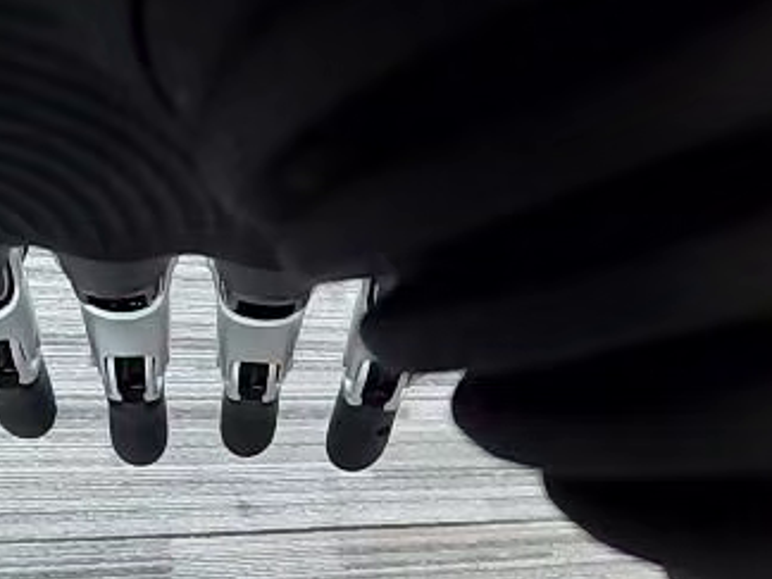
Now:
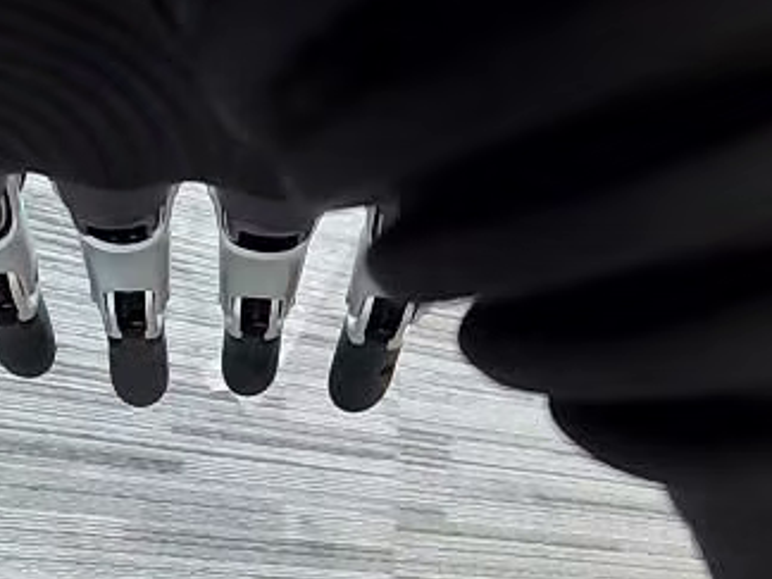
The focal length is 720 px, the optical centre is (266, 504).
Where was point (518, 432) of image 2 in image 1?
hidden
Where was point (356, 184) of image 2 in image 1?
on the gripper
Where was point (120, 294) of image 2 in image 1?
on the gripper
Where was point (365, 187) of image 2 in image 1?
on the gripper
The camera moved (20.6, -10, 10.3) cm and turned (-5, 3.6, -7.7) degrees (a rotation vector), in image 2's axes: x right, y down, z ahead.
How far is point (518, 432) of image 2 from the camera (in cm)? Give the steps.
Same point in image 1: hidden, so can't triangulate
Depth ≈ 72.3 cm
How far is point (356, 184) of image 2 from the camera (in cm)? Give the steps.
Same point in image 1: it moves with the camera, so can't triangulate
Depth ≈ 6.1 cm
